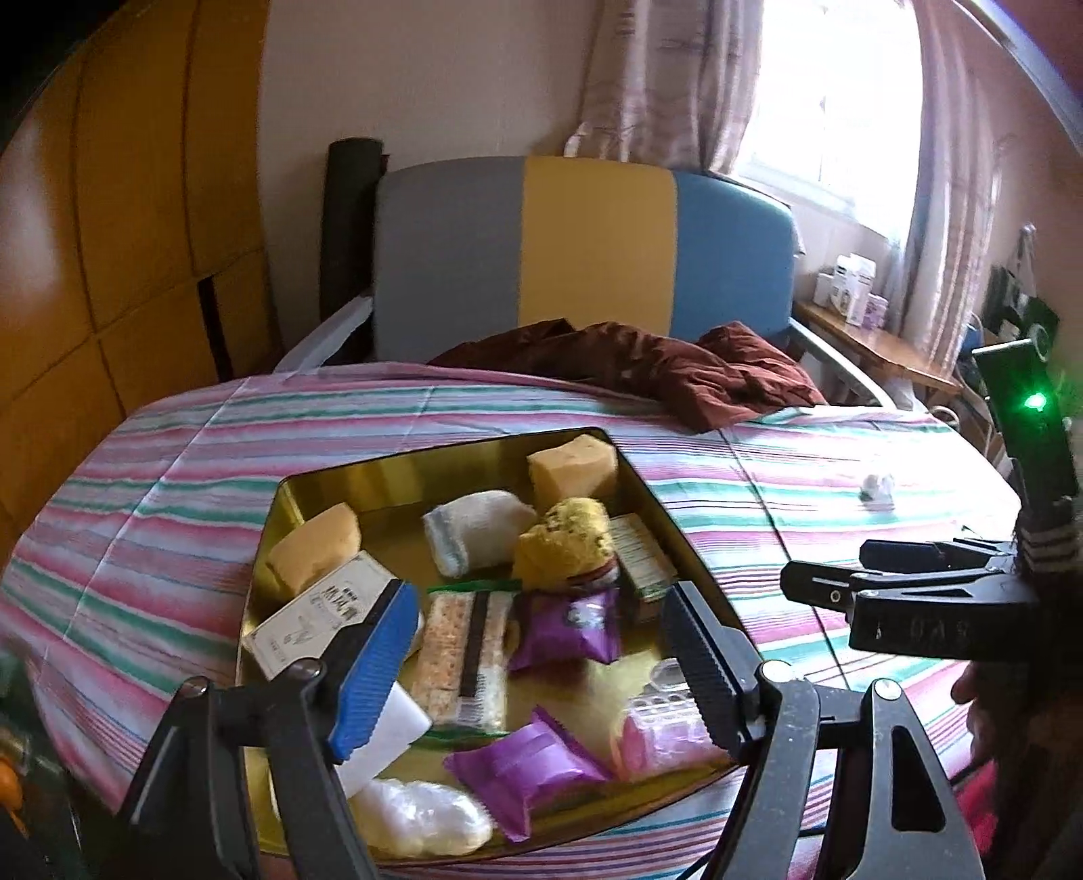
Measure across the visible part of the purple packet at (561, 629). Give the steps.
Physical size ≈ 5.5 cm
Endpoints: (523, 632), (618, 625)
Apparent size = √((618 - 523)² + (632 - 625)²) = 95 px
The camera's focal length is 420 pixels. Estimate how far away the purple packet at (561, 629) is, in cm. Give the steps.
Depth = focal length · physical size / apparent size = 420 · 5.5 / 95 = 24.3 cm
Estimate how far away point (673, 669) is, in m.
0.20
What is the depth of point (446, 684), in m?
0.20
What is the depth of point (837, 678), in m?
0.21
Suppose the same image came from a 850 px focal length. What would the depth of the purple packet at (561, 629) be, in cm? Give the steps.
Depth = focal length · physical size / apparent size = 850 · 5.5 / 95 = 49.2 cm
